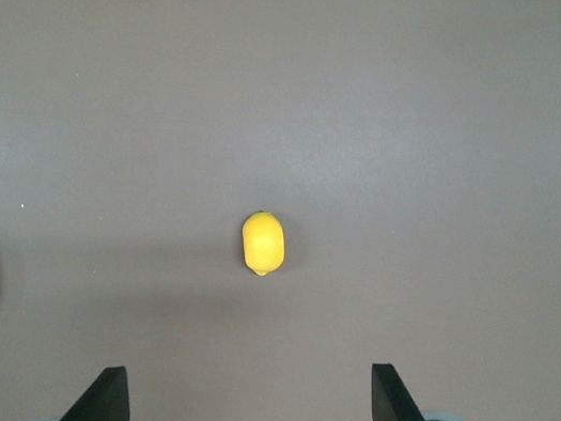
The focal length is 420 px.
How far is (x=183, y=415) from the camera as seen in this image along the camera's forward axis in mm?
634

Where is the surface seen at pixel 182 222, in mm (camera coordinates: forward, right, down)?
(619, -147, 19)

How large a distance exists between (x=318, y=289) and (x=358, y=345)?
10.9 centimetres

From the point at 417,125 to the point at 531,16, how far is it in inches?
9.05

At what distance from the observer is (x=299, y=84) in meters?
0.612

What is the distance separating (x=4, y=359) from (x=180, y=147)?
1.399ft

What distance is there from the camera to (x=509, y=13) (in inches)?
24.09

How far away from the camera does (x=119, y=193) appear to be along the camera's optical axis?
61.5 centimetres

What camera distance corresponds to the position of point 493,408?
0.644 m

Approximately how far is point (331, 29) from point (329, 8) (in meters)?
0.030

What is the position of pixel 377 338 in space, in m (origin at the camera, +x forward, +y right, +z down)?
(0.634, 0.150, 0.198)

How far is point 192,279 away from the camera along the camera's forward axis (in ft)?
2.046

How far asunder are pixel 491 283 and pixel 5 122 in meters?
0.770

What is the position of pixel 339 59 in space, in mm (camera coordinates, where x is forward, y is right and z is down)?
(611, 86, -221)

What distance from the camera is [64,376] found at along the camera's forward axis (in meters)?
0.627

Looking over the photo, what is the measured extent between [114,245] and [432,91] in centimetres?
52.6

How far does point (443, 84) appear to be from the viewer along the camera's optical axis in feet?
2.020

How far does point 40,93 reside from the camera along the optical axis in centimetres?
60.5
